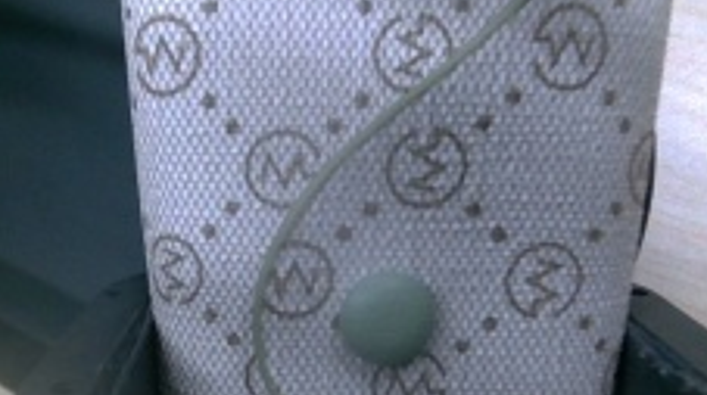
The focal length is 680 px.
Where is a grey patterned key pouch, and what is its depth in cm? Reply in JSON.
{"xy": [397, 79], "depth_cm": 6.5}
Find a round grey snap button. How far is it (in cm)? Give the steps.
Location: (387, 312)
Edges: (387, 272), (387, 365)
Size in the image = 365 - 272 = 93 px
True size: about 1.0 cm
Distance from the camera = focal length * true size / size in the image = 680 * 1.0 / 93 = 7.3 cm
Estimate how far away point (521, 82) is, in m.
0.07
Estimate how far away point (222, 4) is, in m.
0.07
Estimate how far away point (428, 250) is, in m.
0.07
